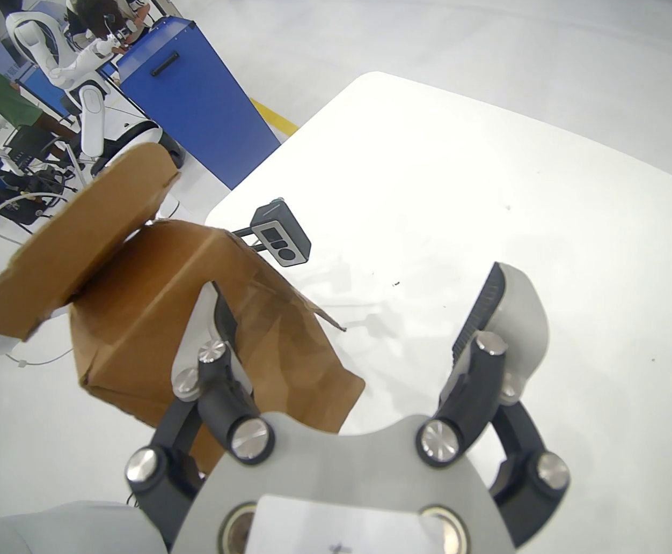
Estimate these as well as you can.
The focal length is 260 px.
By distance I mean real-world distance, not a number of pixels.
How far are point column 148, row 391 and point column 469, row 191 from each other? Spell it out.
Nineteen inches
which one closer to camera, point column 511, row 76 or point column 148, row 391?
Point column 148, row 391
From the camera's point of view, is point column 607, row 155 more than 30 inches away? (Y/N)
N
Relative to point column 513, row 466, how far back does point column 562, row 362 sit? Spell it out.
Nine inches
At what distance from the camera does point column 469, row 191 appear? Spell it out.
Sixteen inches
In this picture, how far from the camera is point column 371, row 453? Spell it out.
Two inches
